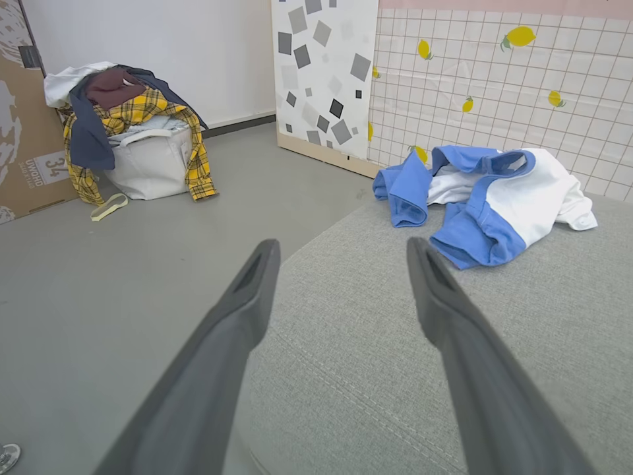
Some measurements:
Since the garment at 113,88 won't move, the grey cushion at 617,307 must go to the left in the image to meet it.
In this picture, the grey cushion at 617,307 is positioned, with respect to the plaid cloth at 148,104, to the right.
the grey cushion at 617,307 is the destination; in depth from the camera, the plaid cloth at 148,104 goes closer
the depth move for the garment at 113,88 to reach the grey cushion at 617,307, relative to the camera, is closer
